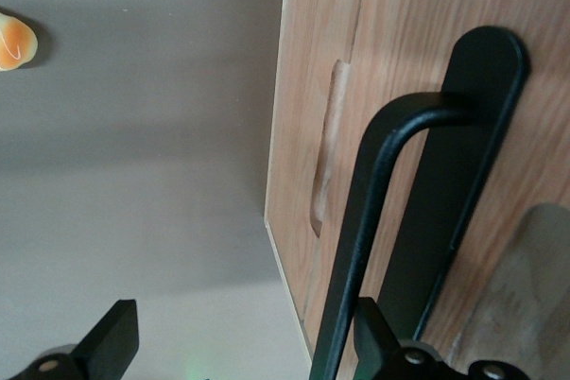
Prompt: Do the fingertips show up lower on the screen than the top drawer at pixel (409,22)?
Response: Yes.

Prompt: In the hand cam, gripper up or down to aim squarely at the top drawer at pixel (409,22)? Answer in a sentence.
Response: The gripper, to aim squarely at the top drawer at pixel (409,22), must move in the image up.

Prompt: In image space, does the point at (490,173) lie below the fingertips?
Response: No.

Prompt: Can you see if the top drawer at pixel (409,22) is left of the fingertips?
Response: no

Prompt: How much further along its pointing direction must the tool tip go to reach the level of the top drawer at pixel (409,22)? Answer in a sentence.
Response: The top drawer at pixel (409,22) lies ahead of the gripper tips, along the gripper axis, by 0.006 m.

